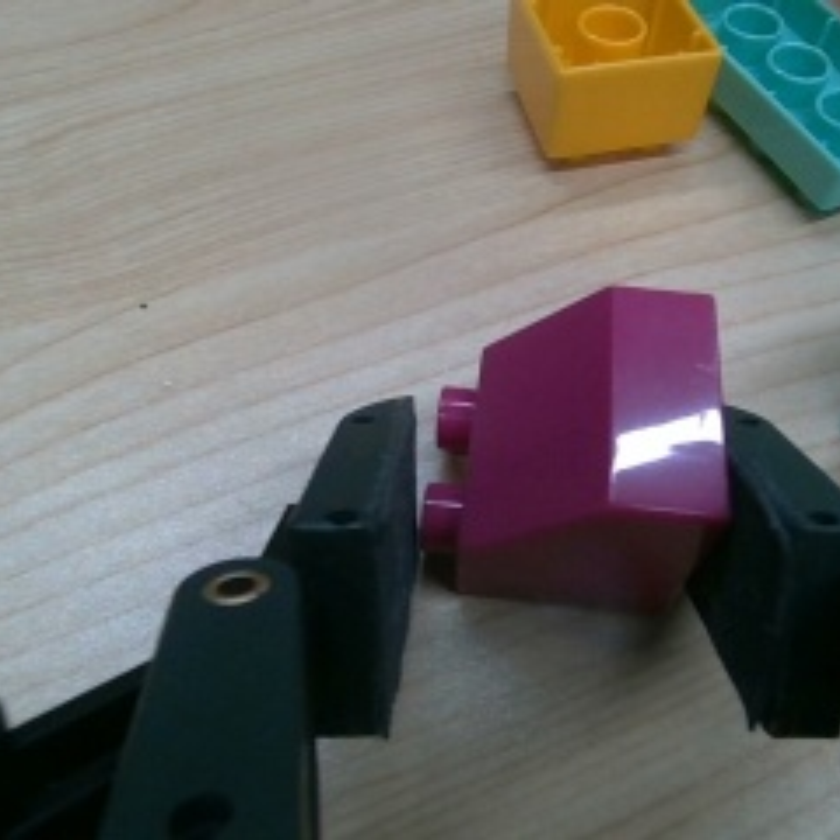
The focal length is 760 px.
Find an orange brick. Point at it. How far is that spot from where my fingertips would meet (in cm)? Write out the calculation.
Where the fingertips would meet: pixel (538, 471), depth ≈ 11.4 cm
Orange brick: pixel (607, 64), depth ≈ 13.3 cm
Forward = object depth - fingertip depth = 13.3 - 11.4 = 1.9 cm
Right of the fingertips ≈ 1.4 cm
Down from the fingertips ≈ -7.0 cm
Straight-line distance = √(forward² + right² + down²) = √(1.9² + 1.4² + (-7.0)²) = 7.4 cm
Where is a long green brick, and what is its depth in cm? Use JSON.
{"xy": [824, 92], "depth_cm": 14.9}
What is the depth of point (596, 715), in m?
0.10
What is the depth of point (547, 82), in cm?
14.0
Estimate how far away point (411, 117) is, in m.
0.16
